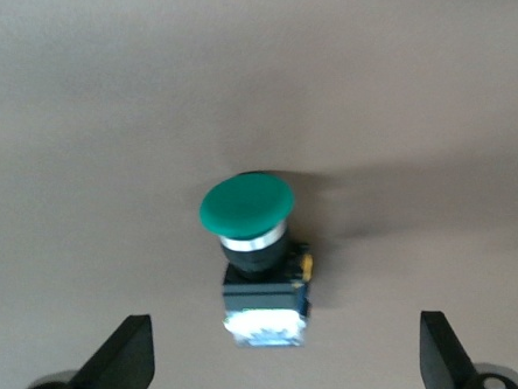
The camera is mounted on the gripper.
To line the gripper up with the green button at (250, 202), it should move 1.7 centimetres left and 4.0 centimetres up.
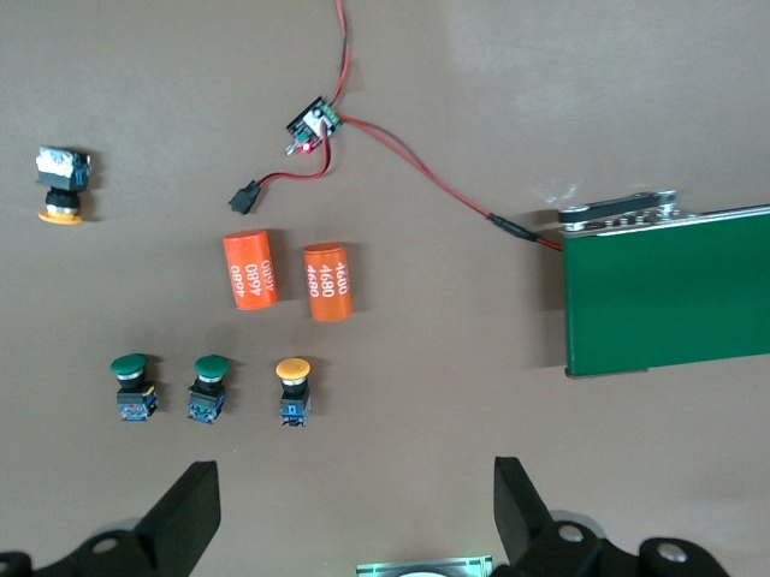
To line the gripper up with the orange cylinder at (247, 249), it should move 13.9 centimetres left and 8.0 centimetres up.
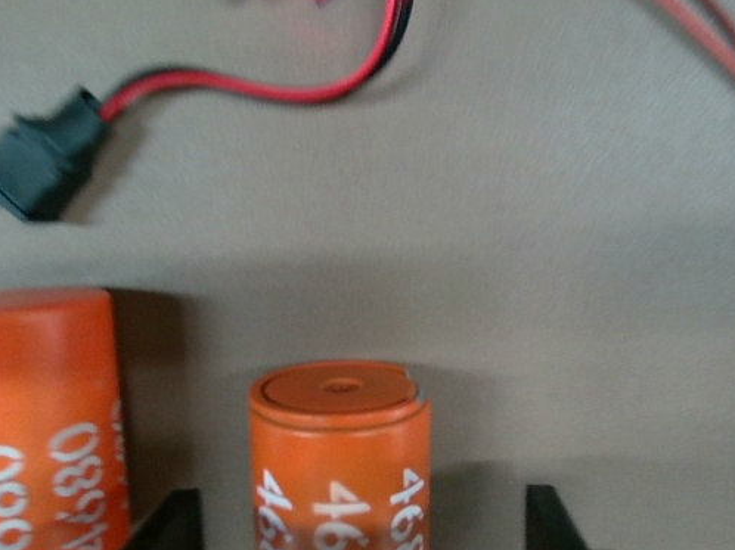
To line the gripper up with the orange cylinder at (340, 428), it should move 0.3 centimetres left and 3.5 centimetres up.
